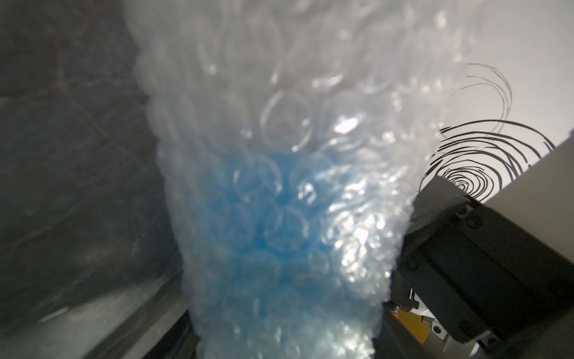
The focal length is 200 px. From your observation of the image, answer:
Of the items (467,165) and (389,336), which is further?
(467,165)

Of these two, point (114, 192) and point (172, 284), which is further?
point (172, 284)

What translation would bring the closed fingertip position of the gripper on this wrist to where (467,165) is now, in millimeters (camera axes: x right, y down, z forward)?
(483, -88, 434)

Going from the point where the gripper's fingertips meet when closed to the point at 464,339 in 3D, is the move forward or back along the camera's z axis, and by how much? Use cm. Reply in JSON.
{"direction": "forward", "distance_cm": 3.6}

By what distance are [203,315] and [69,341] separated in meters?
0.04

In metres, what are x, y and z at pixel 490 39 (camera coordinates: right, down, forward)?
(0.426, -0.276, 0.416)

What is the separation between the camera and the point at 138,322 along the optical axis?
0.08 meters

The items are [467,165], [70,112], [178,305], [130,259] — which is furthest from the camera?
[467,165]

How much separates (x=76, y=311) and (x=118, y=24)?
8.1 centimetres

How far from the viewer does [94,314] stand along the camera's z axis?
6.6cm

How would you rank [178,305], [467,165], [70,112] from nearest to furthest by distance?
[70,112] < [178,305] < [467,165]

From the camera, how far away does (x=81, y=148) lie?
55 mm

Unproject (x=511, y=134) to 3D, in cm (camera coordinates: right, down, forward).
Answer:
(53.2, -10.1, 46.9)

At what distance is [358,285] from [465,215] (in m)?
0.12

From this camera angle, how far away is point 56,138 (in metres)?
0.05

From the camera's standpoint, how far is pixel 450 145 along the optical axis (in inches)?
20.91

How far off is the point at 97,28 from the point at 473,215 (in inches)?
8.06

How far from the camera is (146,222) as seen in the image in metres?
0.07

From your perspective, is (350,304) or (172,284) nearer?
(350,304)

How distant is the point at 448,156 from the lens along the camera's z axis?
0.54 meters

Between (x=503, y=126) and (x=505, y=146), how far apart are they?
0.05 metres

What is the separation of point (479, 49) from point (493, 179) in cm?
30.1

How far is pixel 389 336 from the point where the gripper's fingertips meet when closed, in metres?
0.04

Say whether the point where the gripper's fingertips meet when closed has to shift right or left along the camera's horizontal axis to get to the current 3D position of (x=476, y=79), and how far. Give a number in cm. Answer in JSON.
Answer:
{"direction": "right", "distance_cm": 43.4}

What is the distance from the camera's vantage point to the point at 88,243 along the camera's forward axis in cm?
6.1

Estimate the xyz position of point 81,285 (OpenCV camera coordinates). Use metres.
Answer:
(-0.063, 0.030, 0.062)

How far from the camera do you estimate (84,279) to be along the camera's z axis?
62mm
